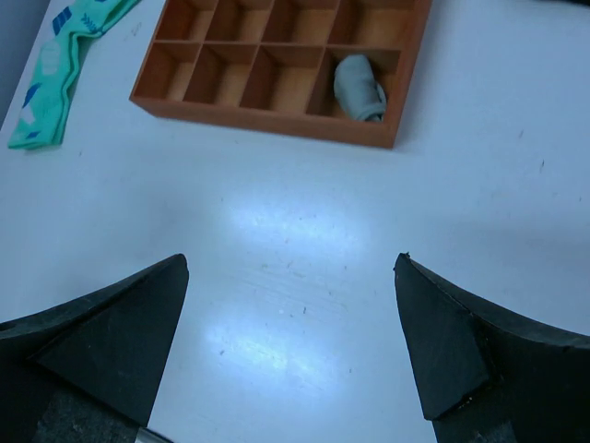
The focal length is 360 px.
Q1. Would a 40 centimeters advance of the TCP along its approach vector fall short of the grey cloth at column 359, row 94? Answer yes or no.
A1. No.

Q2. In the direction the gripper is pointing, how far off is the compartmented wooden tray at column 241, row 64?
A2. 38.3 centimeters.

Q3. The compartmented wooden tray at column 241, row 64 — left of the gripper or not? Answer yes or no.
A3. Yes.

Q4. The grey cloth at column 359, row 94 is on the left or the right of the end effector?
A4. Right.

